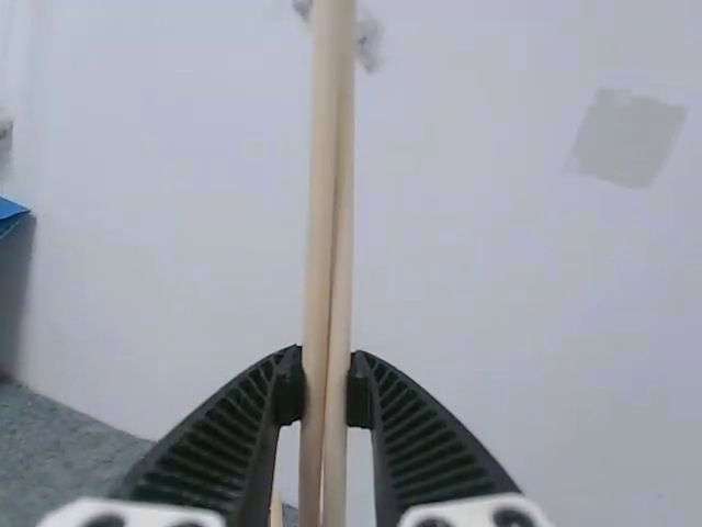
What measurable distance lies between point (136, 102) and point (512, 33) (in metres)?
0.319

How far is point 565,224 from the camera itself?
1.128 feet

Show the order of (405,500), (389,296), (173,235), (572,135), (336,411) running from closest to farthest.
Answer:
(405,500), (336,411), (572,135), (389,296), (173,235)

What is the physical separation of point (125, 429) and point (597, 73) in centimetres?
51.2

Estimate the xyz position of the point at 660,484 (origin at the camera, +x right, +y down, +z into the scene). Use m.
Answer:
(0.213, 0.157, 0.352)

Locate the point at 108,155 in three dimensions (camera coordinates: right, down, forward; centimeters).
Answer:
(-23.3, -10.0, 45.7)

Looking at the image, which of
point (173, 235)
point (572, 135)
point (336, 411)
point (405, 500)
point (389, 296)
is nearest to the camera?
point (405, 500)

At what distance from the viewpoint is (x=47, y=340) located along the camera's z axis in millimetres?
511

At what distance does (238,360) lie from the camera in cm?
44.7

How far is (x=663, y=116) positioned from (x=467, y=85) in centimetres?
12.5

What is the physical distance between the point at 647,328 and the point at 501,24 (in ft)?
0.748

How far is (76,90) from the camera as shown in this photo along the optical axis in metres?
0.456

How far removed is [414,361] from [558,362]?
107mm

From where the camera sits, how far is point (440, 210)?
36.9 centimetres

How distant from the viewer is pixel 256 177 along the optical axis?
16.27 inches

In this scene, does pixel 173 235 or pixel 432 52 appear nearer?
pixel 432 52

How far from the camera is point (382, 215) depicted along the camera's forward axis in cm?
38.4

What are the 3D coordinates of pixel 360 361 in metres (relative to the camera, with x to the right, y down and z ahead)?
(0.000, 0.024, 0.120)

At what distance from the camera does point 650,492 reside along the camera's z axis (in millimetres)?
355

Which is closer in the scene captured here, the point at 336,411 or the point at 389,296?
the point at 336,411

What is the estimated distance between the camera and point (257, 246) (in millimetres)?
423

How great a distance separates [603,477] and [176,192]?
1.357ft
